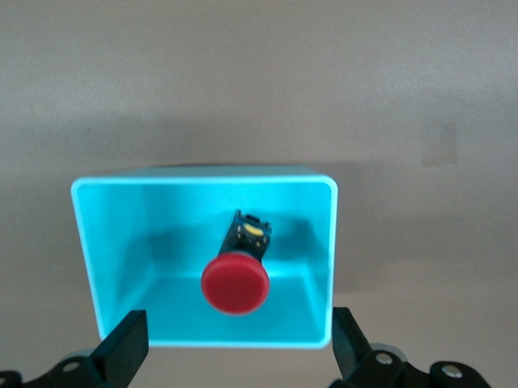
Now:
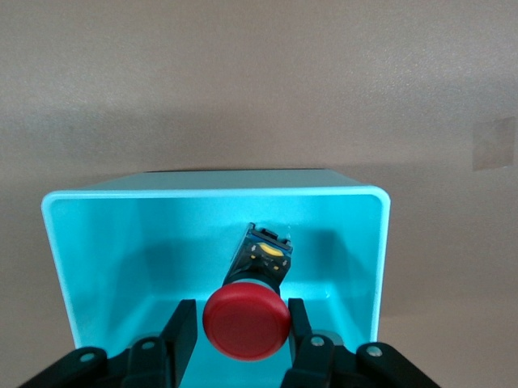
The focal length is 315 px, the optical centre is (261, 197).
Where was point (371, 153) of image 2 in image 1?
[337, 152]
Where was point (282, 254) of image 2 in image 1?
[262, 233]
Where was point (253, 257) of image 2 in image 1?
[239, 236]
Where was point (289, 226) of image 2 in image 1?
[270, 214]
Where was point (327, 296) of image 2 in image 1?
[302, 275]
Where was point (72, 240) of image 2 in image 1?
[93, 218]
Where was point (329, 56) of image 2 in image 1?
[301, 72]
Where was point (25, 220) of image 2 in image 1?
[48, 207]
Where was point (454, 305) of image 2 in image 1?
[412, 282]
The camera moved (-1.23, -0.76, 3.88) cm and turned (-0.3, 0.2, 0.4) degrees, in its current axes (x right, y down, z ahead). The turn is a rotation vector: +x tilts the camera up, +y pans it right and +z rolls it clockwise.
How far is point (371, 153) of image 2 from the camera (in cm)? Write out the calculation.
Match in image 1: (337, 152)
Lens distortion: small
Without the rotation = (337, 152) rotated by (0.3, -0.2, -0.4) degrees = (336, 150)
Shift in x = 336 - 371 = -35 px
Pixels from centre = 336 - 261 = 75 px
Depth = (focal length * move right - pixels from centre * move ahead) / shift = (315 * (-1.23) - 75 * 3.88) / (-35) = (-387.45 - 291) / (-35) = -678.45 / (-35) = 19.4 cm
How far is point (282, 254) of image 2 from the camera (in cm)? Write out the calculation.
Match in image 1: (262, 233)
Lens distortion: small
Without the rotation = (262, 233) rotated by (0.3, -0.2, -0.4) degrees = (261, 231)
Shift in y = 231 - 254 = -23 px
Pixels from centre = 231 - 197 = 34 px
Depth = (focal length * move down - pixels from centre * move ahead) / shift = (315 * (-0.76) - 34 * 3.88) / (-23) = (-239.4 - 131.92) / (-23) = -371.32 / (-23) = 16.1 cm
